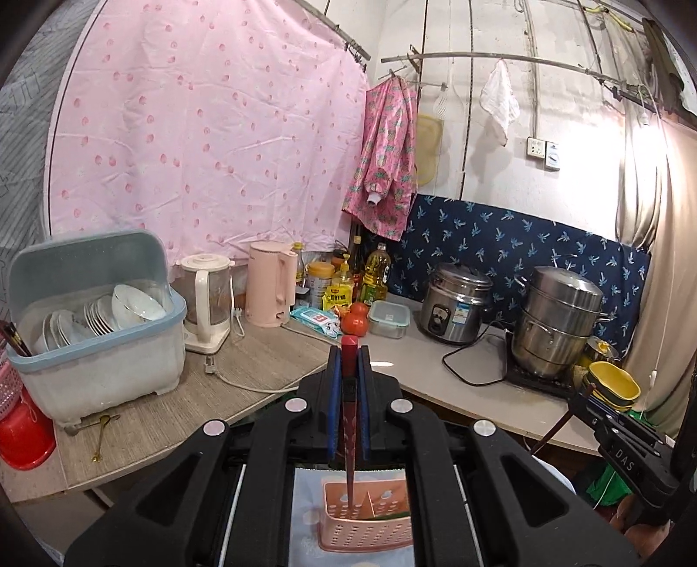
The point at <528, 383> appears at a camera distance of 66.2 centimeters.
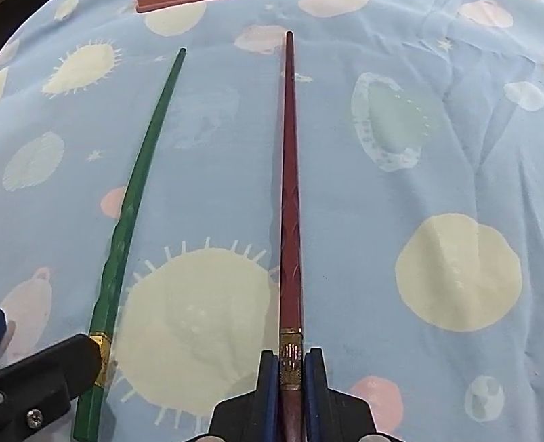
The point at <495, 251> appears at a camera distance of 13.7 centimeters.
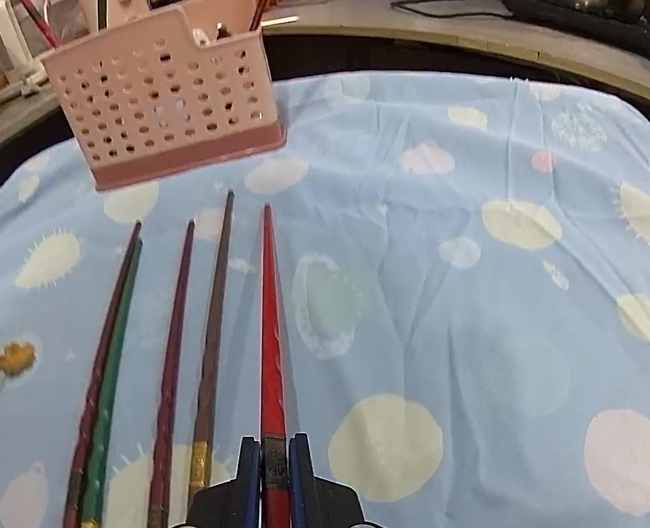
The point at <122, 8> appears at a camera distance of 77.2 centimeters.
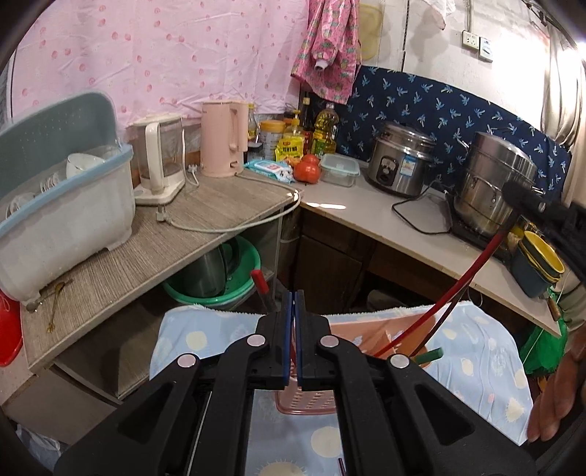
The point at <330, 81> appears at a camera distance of 89.1 centimeters.
